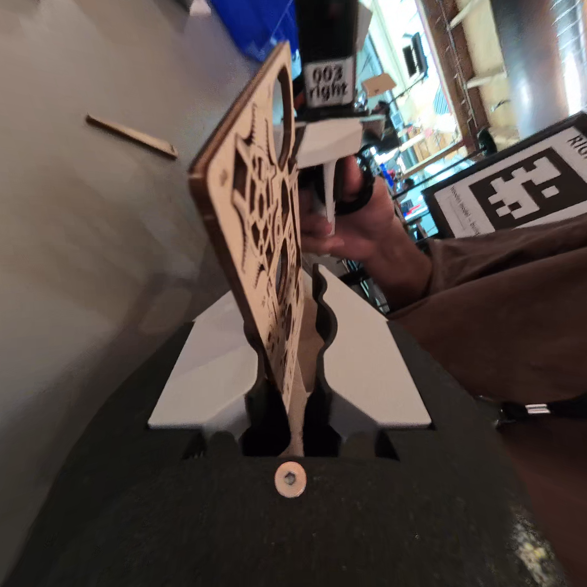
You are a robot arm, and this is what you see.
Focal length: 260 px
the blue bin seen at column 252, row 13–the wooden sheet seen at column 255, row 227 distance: 495 millimetres
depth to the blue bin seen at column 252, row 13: 382 millimetres
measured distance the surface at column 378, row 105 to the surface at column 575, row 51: 1781 millimetres
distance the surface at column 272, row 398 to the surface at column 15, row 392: 83 millimetres
